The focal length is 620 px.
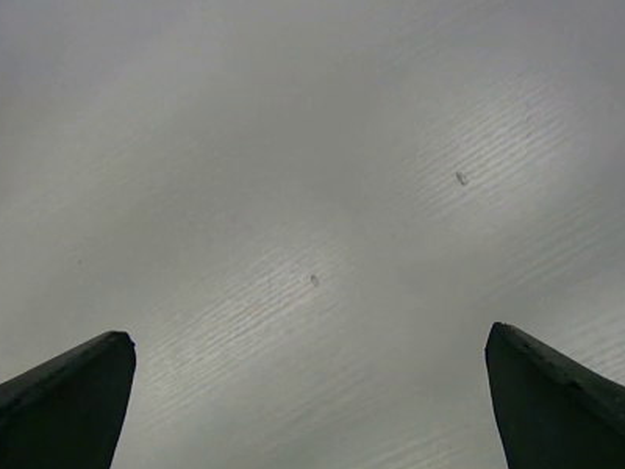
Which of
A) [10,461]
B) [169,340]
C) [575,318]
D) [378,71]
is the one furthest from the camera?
[169,340]

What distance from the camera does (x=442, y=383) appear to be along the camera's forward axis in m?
0.308

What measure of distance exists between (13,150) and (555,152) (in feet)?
1.006

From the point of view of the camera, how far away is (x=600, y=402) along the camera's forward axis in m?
0.092

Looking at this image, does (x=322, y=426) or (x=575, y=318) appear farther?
(x=322, y=426)

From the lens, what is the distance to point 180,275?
346mm

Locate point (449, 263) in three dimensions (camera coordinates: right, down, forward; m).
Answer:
(0.069, 0.015, 0.309)

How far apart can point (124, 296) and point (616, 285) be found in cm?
26.1

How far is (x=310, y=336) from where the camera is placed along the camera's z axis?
32.6 centimetres

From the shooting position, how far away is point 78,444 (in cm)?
11.7

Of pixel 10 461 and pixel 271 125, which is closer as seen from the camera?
pixel 10 461

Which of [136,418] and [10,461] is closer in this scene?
[10,461]

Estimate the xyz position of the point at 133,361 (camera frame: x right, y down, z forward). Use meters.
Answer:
(-0.044, 0.031, 0.151)

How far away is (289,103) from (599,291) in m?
0.182

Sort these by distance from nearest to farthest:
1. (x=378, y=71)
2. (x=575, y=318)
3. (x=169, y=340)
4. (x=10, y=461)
(x=10, y=461), (x=575, y=318), (x=378, y=71), (x=169, y=340)

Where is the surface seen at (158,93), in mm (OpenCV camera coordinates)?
(-86, -79, 351)

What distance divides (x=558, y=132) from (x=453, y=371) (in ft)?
0.420

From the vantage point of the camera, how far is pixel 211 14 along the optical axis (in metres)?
0.344

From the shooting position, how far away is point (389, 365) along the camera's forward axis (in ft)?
1.033

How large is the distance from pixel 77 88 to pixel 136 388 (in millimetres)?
177

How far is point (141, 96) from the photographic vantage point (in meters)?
0.354

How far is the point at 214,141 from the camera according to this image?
0.342m
